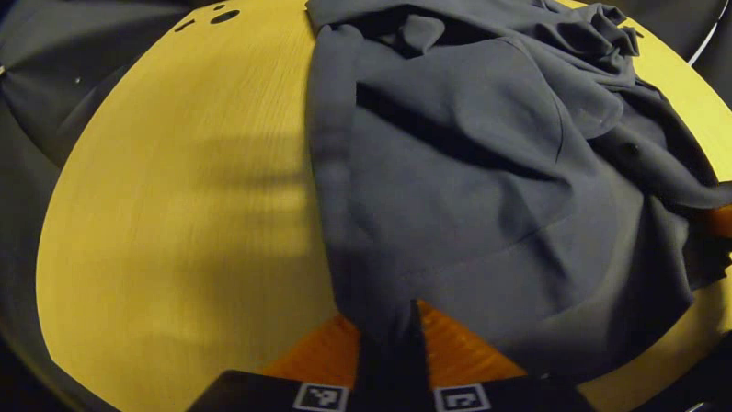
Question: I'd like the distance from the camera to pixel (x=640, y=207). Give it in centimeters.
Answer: 15

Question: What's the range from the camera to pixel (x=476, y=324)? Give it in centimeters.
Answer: 14

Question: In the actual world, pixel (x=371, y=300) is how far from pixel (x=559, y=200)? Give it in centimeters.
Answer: 13

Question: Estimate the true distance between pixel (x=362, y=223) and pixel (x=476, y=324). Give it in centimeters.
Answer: 9

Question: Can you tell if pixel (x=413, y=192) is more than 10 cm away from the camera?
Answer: yes

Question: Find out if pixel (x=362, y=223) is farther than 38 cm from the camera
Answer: no

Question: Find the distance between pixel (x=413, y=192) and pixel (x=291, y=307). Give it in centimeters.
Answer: 10

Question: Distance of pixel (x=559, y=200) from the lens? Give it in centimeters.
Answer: 16

